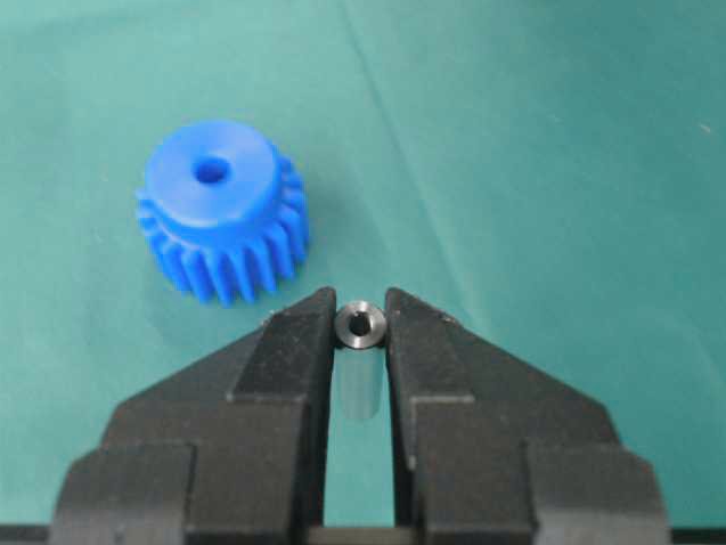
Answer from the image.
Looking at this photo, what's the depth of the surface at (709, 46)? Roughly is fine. 0.36 metres
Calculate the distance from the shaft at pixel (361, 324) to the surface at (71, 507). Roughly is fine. 0.08 metres
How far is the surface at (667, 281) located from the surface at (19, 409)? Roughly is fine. 0.25 metres
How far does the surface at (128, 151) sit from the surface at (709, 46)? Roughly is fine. 0.28 metres
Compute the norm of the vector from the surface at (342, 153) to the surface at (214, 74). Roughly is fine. 0.08 metres
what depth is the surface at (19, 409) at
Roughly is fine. 0.27 metres
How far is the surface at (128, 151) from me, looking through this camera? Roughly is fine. 0.33 metres
